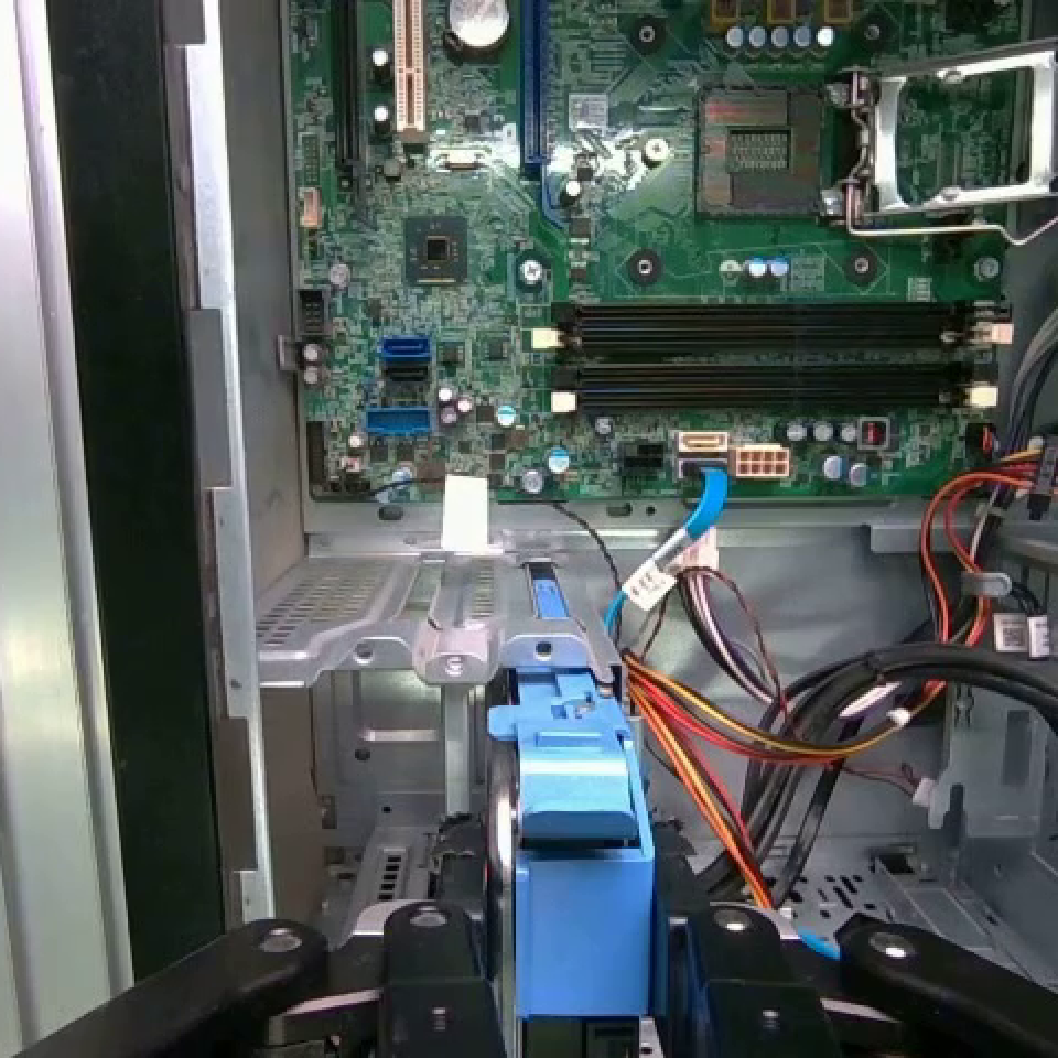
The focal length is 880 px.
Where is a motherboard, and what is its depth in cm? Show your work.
Location: (589, 281)
Endpoints: (296, 250), (1003, 250)
Size in pixels = 1003 - 296 = 707 px
Actual size ≈ 24.1 cm
Depth = focal length · actual size / size in pixels = 880 · 24.1 / 707 = 30.0 cm
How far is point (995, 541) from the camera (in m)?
0.294
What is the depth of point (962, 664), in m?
0.260
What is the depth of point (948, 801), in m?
0.284
